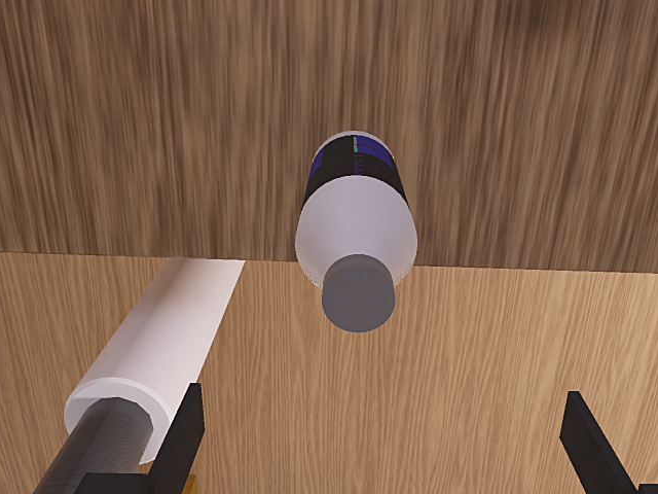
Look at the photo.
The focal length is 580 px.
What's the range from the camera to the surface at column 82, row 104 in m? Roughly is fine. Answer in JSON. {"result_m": 0.4}
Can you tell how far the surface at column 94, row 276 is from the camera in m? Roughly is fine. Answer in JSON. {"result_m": 1.2}
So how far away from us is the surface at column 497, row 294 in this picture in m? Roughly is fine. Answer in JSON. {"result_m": 1.2}
